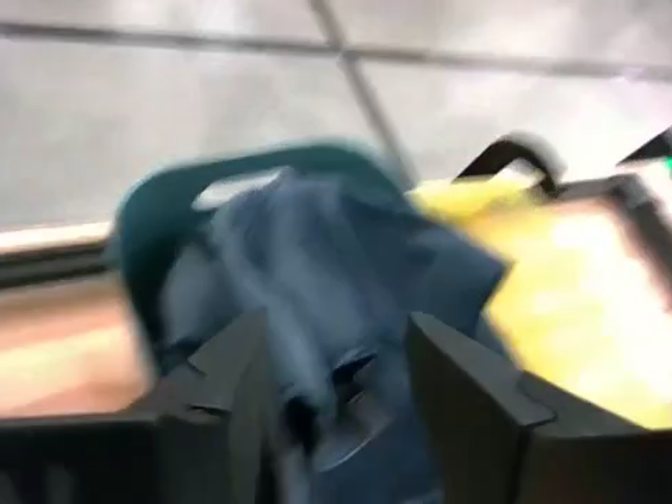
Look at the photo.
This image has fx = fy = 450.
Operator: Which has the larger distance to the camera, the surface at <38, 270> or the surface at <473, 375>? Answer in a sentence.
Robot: Of the surface at <38, 270> and the surface at <473, 375>, the one farther from the camera is the surface at <38, 270>.
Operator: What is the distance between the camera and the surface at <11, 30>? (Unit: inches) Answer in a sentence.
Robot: The distance between the lens and the surface at <11, 30> is 55.0in.
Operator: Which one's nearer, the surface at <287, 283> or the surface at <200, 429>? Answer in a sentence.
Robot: Between the surface at <200, 429> and the surface at <287, 283>, the nearer to the camera turns out to be the surface at <200, 429>.
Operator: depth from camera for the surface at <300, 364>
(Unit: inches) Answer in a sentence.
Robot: From the look of it, the surface at <300, 364> is 9.1in from the camera.
